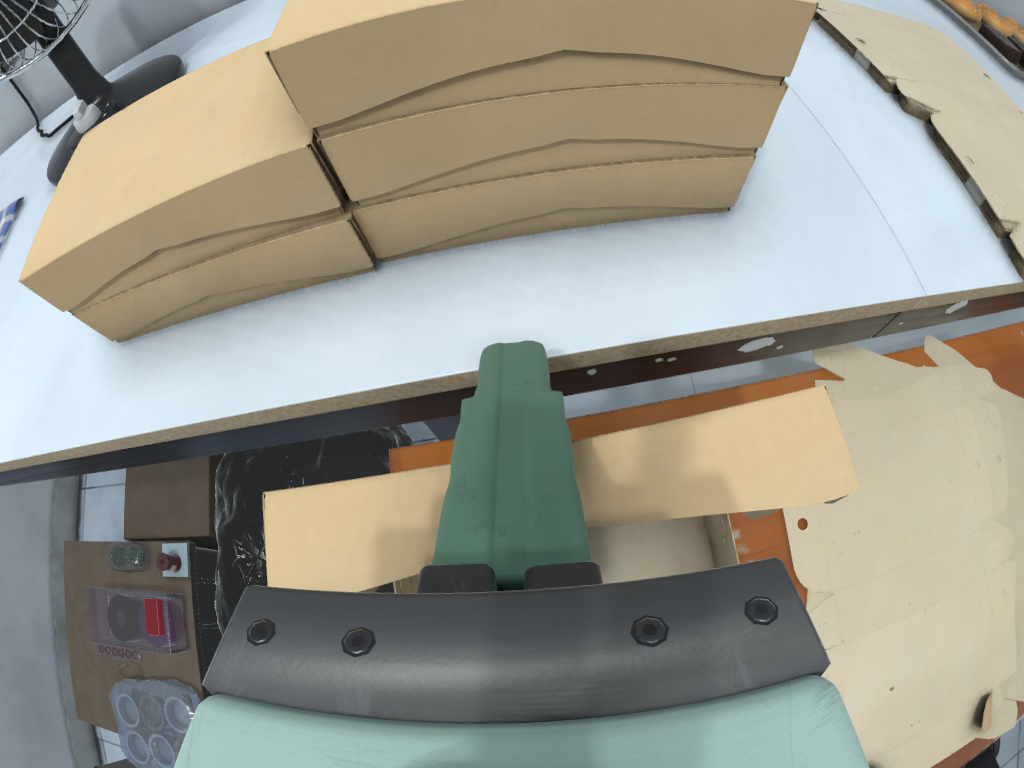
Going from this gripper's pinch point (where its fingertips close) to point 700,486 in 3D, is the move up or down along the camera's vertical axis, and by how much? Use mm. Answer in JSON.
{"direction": "down", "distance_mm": 36}

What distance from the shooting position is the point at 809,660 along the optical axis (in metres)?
0.044

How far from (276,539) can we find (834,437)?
7.03 inches

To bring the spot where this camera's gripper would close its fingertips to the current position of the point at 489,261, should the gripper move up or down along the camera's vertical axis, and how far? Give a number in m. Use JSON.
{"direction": "up", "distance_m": 0.052}

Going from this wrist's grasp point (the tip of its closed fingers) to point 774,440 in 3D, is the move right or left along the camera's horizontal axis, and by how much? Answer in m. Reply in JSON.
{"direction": "right", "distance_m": 0.079}

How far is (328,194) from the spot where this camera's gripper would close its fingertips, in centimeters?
10.5

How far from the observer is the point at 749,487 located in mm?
127

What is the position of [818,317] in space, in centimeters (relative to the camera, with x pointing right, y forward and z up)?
(15.6, 21.1, 3.4)

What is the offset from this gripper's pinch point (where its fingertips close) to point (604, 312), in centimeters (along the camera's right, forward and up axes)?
(4.1, 4.6, 2.5)

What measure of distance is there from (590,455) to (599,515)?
0.058 feet

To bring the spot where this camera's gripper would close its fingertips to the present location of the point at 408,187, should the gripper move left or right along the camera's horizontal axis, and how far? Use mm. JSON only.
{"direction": "left", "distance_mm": 45}

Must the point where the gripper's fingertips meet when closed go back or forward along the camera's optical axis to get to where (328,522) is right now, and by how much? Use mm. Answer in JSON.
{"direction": "back", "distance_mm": 33}

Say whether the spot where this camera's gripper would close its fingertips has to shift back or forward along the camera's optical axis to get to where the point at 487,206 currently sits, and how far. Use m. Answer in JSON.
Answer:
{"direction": "forward", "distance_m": 0.040}

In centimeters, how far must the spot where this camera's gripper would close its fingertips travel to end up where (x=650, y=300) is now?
8.4

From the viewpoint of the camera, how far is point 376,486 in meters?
0.138

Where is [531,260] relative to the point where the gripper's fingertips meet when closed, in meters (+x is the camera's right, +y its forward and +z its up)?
(0.008, 0.060, 0.053)

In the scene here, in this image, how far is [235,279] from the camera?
0.213 meters

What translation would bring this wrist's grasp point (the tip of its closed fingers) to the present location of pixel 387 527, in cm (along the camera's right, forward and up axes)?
(-3.7, -3.5, -4.8)

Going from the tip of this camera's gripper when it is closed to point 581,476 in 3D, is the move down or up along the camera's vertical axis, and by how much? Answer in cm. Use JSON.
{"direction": "down", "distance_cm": 3.3}
